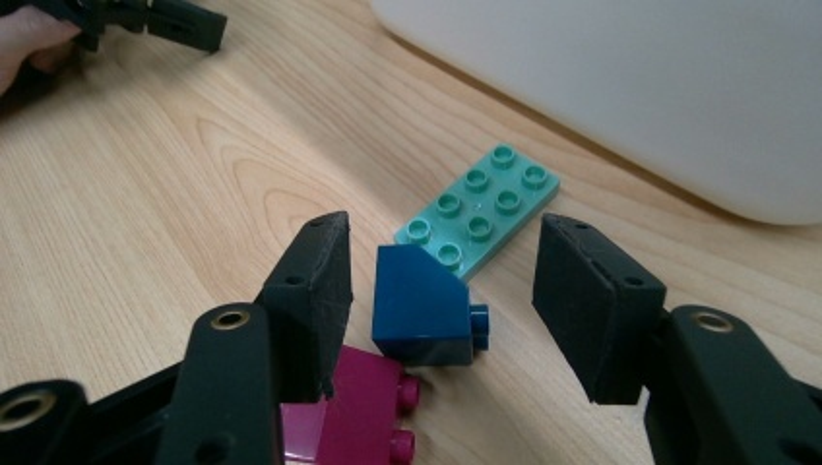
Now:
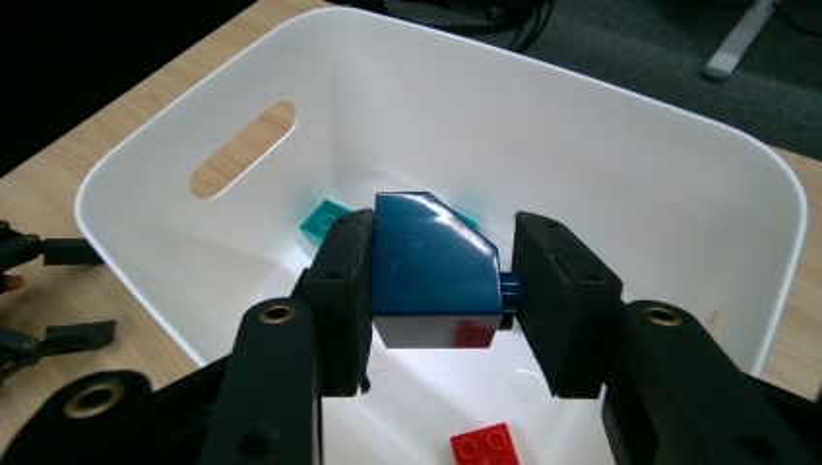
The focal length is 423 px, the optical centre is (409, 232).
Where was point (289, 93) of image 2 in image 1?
out of view
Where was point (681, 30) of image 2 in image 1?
out of view
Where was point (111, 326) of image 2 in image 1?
[221, 24]
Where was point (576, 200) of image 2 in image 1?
out of view
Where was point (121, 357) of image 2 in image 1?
[228, 64]
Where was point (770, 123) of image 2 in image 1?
out of view
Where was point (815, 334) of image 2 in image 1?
out of view
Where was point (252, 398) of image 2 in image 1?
on the gripper
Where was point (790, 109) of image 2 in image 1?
out of view
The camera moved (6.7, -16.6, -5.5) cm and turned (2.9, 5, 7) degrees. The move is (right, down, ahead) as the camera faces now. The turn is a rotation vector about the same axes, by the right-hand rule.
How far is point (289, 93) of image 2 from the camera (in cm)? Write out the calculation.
In image 1: out of view, so can't triangulate
Depth ≈ 26.3 cm
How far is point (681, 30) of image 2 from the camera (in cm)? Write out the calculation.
In image 1: out of view, so can't triangulate
Depth ≈ 142.3 cm
